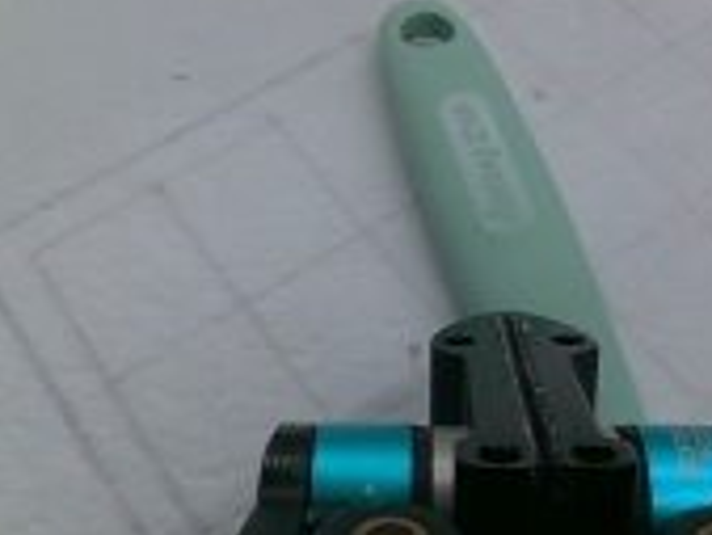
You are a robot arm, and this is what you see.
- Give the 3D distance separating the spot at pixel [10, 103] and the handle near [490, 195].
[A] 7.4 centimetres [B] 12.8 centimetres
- A
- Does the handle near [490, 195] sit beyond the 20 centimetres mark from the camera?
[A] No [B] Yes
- A
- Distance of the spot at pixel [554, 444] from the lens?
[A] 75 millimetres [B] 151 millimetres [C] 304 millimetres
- A
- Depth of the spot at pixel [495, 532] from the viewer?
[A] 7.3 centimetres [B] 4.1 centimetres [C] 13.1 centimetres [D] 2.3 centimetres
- A
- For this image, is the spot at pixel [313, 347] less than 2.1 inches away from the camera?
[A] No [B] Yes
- A
